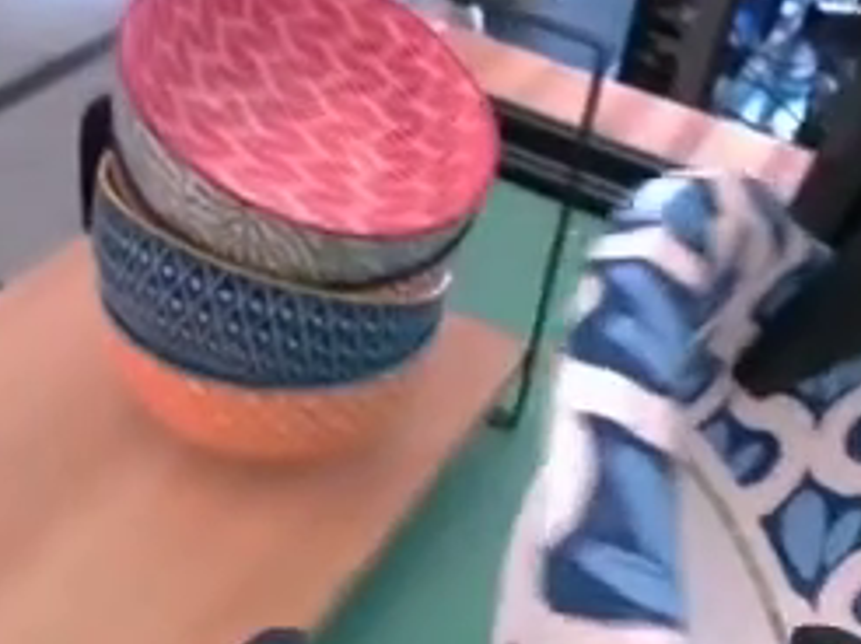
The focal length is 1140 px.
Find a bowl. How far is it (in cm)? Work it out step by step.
Location: (309, 134)
Opposite edges: (119, 47), (484, 199)
Apparent size = sqrt((484 - 119)^2 + (199 - 47)^2) = 395 px
True size: about 12.0 cm
Distance = focal length * true size / apparent size = 1140 * 12.0 / 395 = 34.6 cm
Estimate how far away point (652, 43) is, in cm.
276.0
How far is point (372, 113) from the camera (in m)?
0.385
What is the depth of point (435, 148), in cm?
37.9
